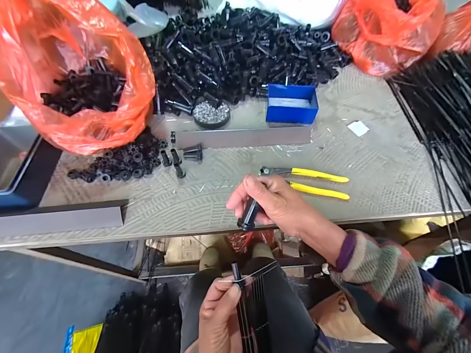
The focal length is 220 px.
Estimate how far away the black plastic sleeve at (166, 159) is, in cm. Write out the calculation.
Opposite edges: (162, 150), (168, 166)
Real size across the view ≈ 3.4 cm
Size in the image = √((168 − 162)² + (166 − 150)²) = 17 px
Distance = focal length × real size / size in the image = 220 × 3.4 / 17 = 44.0 cm
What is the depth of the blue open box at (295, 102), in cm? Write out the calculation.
Opposite edges: (267, 104), (318, 104)
Real size across the view ≈ 11.7 cm
Size in the image = 318 − 267 = 51 px
Distance = focal length × real size / size in the image = 220 × 11.7 / 51 = 50.5 cm
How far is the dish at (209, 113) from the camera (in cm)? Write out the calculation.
Opposite edges: (192, 115), (230, 115)
Real size across the view ≈ 8.8 cm
Size in the image = 230 − 192 = 38 px
Distance = focal length × real size / size in the image = 220 × 8.8 / 38 = 50.9 cm
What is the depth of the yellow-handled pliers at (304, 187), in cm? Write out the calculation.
Opposite edges: (261, 167), (343, 182)
Real size across the view ≈ 15.6 cm
Size in the image = √((343 − 261)² + (182 − 167)²) = 83 px
Distance = focal length × real size / size in the image = 220 × 15.6 / 83 = 41.3 cm
